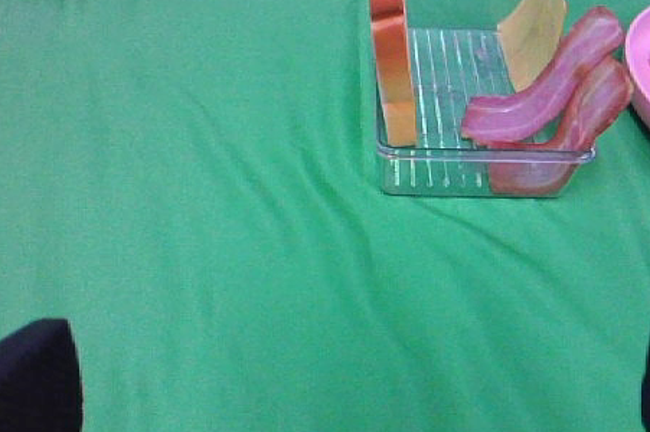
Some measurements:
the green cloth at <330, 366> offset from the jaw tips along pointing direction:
0.22 m
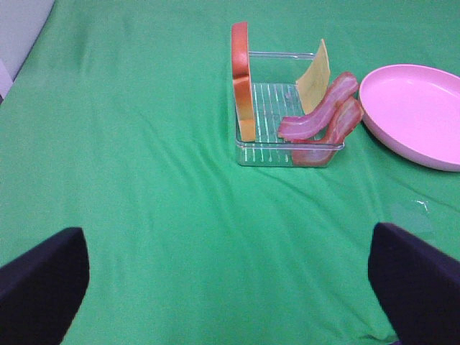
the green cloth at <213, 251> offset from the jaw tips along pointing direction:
0.22 m
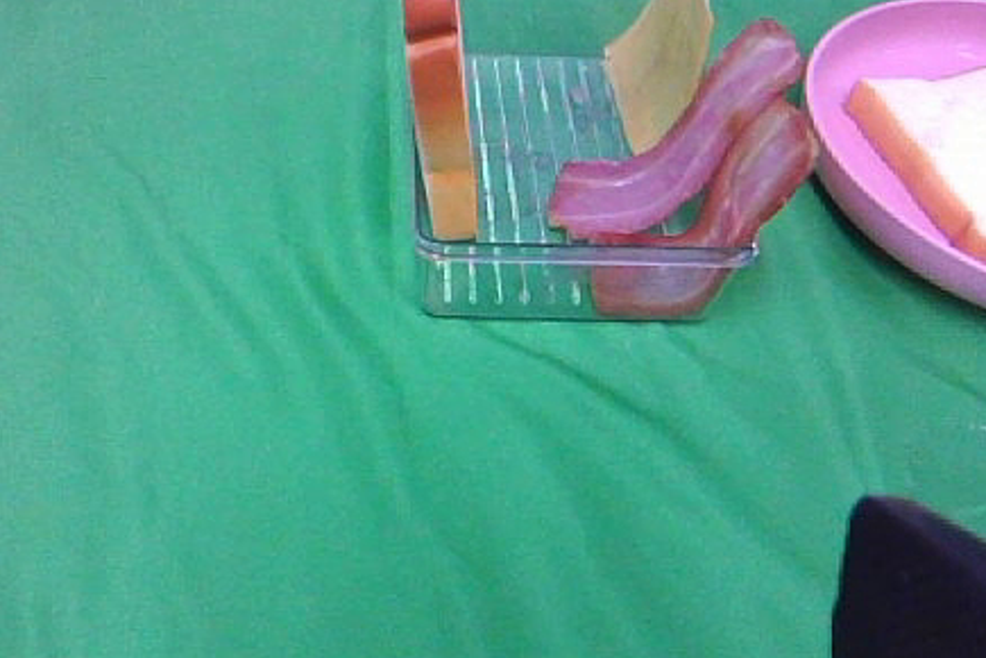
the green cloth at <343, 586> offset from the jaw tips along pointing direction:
0.22 m
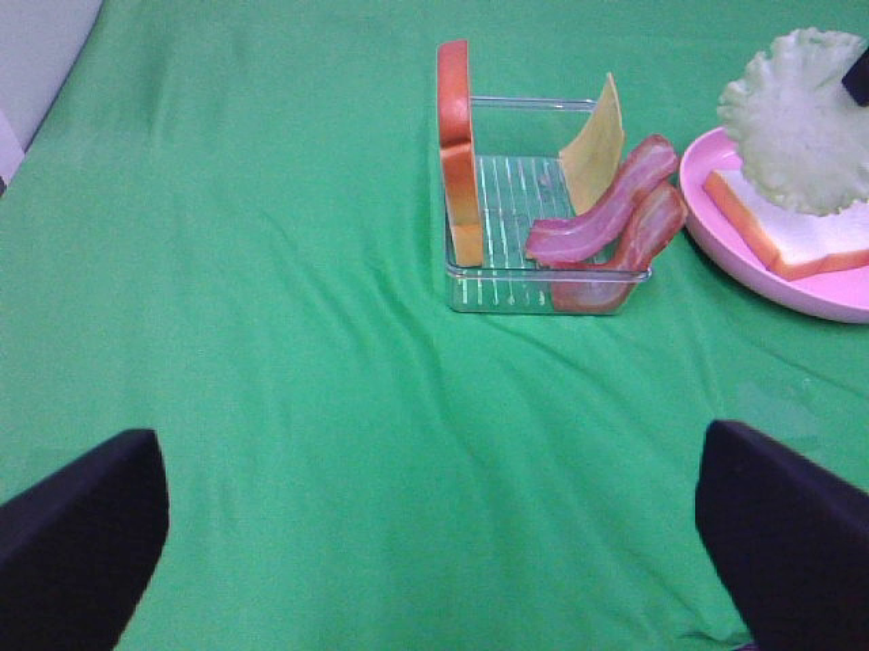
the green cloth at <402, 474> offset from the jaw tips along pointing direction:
0.22 m
